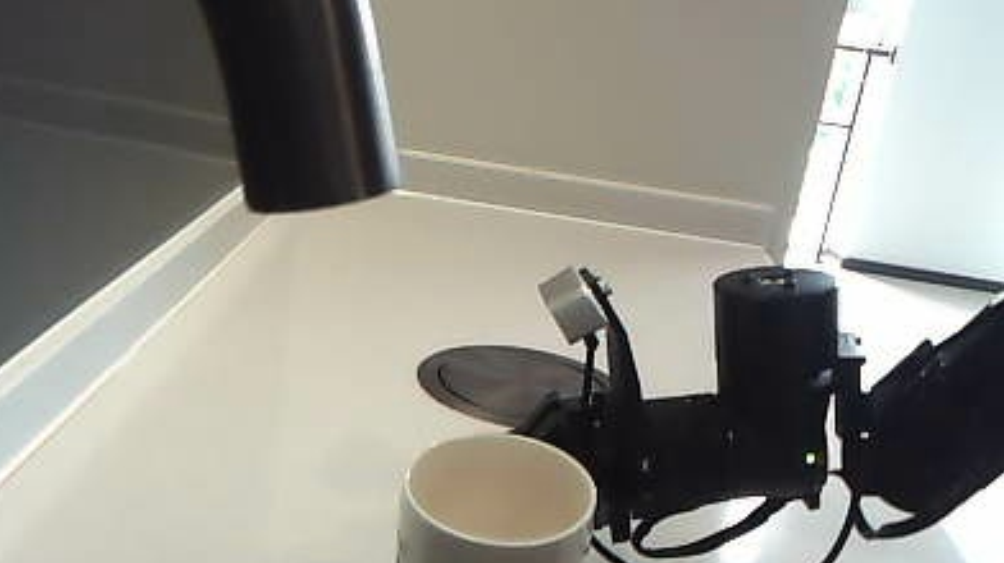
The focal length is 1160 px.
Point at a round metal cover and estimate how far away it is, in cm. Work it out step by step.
Pixel: (493, 385)
Opposite edges: (423, 386), (580, 386)
Size in pixels = 580 - 423 = 157 px
Real size ~ 12.4 cm
Distance = focal length * real size / size in pixels = 1160 * 12.4 / 157 = 91.6 cm
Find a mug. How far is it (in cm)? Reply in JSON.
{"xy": [493, 502], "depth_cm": 54.4}
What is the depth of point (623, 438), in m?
0.585
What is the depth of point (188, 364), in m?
0.847
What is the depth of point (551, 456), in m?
0.539
